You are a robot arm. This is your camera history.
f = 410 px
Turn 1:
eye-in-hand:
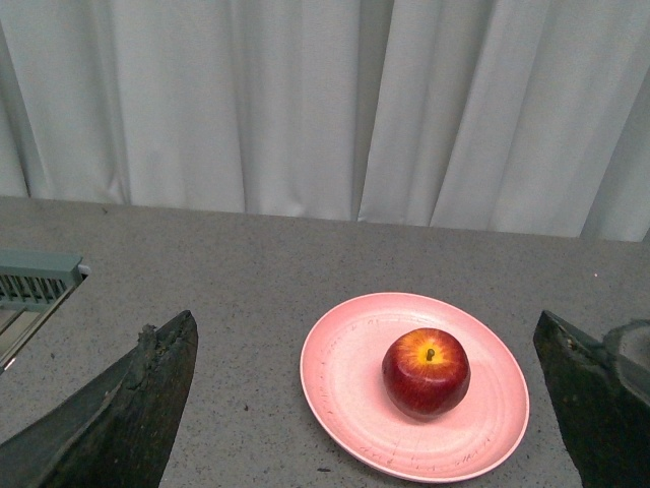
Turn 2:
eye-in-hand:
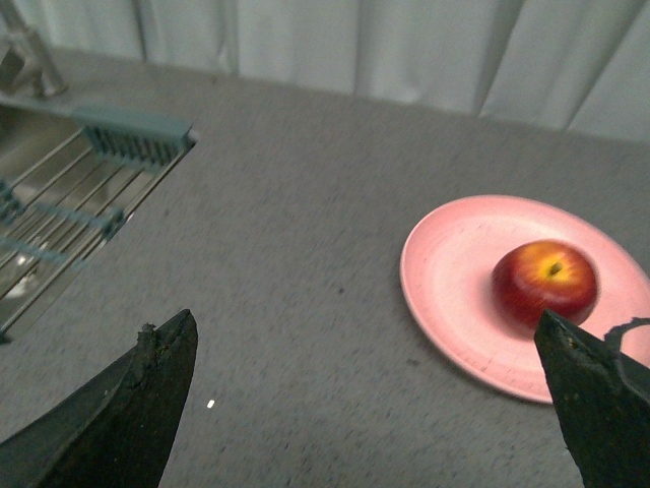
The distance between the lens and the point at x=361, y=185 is 50.8 cm.
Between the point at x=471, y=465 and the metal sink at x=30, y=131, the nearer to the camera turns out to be the point at x=471, y=465.
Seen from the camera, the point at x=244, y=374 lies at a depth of 33.7 cm.
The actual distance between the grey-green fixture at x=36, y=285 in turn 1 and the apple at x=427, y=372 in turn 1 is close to 56.0 cm.
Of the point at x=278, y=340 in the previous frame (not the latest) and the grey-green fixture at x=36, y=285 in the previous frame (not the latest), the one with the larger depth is the grey-green fixture at x=36, y=285 in the previous frame (not the latest).
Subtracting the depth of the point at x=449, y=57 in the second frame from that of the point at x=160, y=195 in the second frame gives -8.4 cm.
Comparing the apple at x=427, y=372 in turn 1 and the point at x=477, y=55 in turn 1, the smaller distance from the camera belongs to the apple at x=427, y=372 in turn 1.
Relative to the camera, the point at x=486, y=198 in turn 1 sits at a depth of 67.5 cm.
